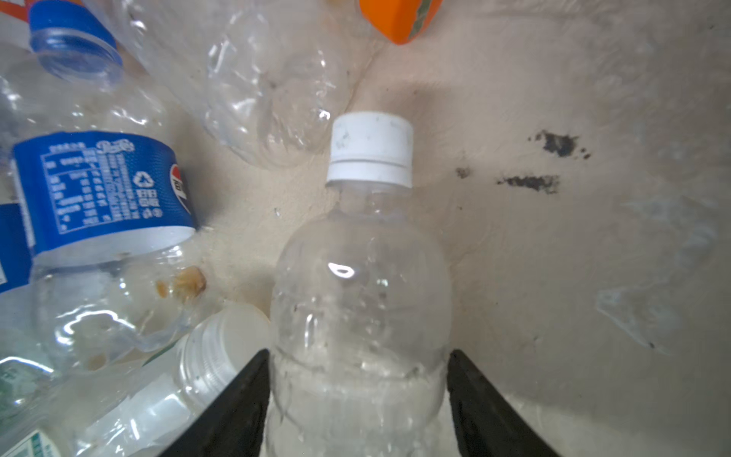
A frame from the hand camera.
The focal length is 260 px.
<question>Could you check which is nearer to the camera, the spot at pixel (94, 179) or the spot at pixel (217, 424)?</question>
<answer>spot at pixel (217, 424)</answer>
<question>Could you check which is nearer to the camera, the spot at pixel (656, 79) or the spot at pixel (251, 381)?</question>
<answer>spot at pixel (251, 381)</answer>
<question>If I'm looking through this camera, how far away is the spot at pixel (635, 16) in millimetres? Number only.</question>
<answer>103</answer>
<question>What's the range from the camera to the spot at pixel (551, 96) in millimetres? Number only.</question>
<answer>109</answer>
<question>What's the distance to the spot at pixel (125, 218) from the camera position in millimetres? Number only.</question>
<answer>116</answer>
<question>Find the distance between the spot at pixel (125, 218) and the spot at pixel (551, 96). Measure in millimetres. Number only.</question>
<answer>193</answer>
